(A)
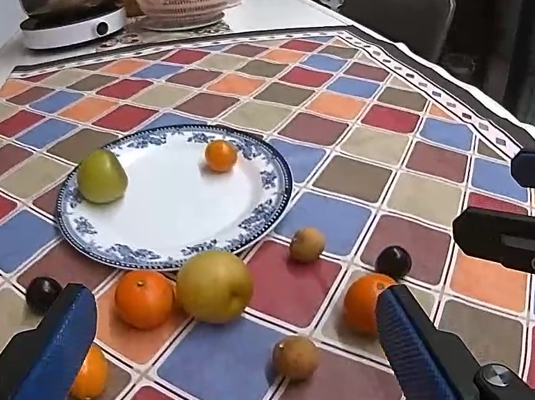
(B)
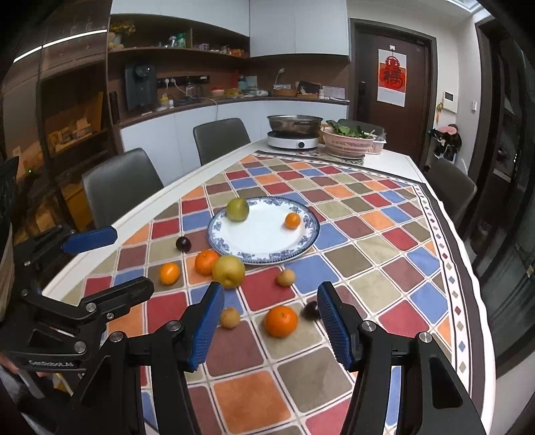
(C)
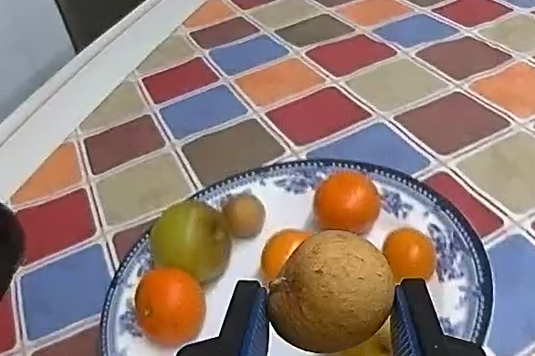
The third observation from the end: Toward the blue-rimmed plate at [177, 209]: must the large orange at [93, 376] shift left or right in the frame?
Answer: Right
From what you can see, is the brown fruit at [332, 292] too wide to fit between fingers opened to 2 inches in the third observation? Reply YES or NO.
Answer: NO
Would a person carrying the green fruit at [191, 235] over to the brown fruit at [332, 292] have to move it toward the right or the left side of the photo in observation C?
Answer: Right
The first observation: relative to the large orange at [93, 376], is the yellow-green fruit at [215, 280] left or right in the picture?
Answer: Right
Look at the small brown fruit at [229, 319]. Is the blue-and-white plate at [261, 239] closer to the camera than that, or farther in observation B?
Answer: Farther
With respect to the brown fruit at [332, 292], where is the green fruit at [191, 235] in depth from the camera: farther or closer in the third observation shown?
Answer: Farther
